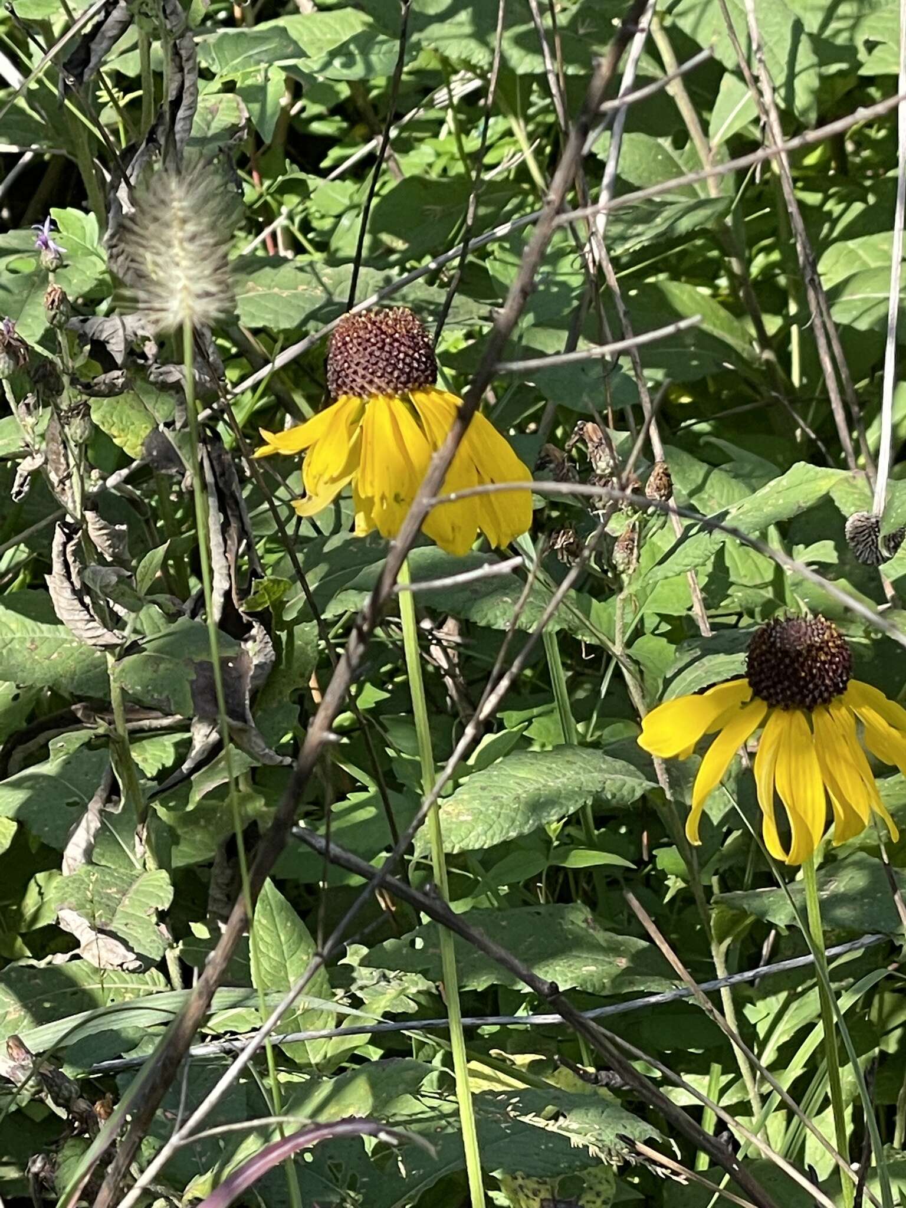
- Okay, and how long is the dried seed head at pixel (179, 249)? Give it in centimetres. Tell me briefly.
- Around 2.2 cm long.
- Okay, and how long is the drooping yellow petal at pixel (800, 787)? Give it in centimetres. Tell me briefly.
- Around 2.5 cm long.
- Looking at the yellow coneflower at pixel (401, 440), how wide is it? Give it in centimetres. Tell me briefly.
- Maybe 4.5 cm.
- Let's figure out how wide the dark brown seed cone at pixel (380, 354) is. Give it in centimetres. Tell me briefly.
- Maybe 1.8 cm.
